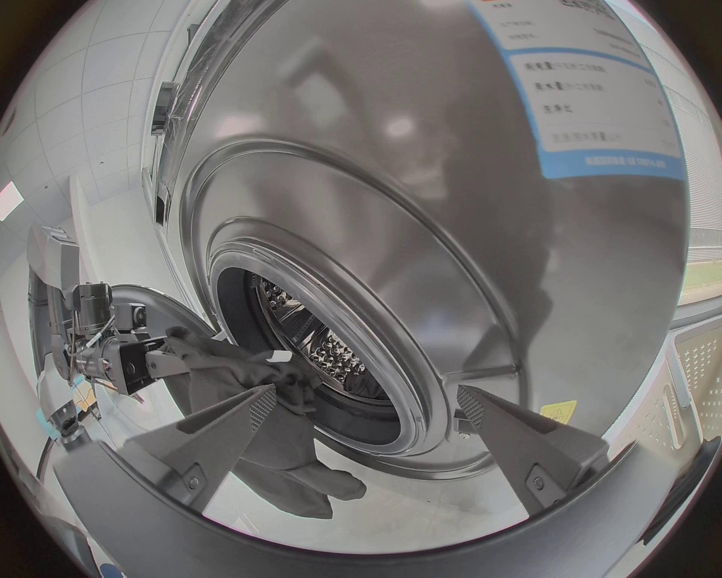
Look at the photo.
Looking at the spot at (287, 266) and the spot at (439, 279), what sits nearer the lens is the spot at (439, 279).
The spot at (211, 289) has a depth from the camera of 9 in.
A string stretched from the spot at (287, 266) to the spot at (394, 426) would measure 10 in.
Taking depth into account, the spot at (439, 279) and the spot at (211, 289) are 11 in apart.
The z-distance from the camera to the spot at (228, 140) is 3 in.
